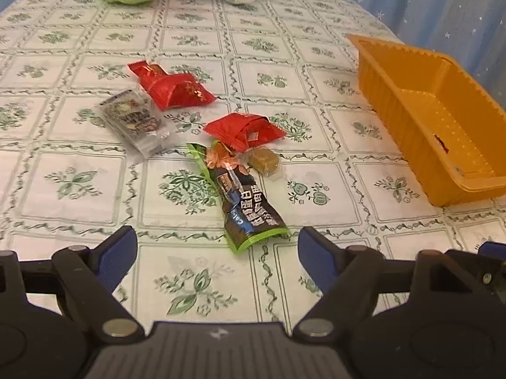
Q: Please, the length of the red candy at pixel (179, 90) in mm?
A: 76 mm
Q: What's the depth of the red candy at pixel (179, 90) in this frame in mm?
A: 326 mm
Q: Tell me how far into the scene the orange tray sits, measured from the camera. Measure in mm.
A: 366 mm
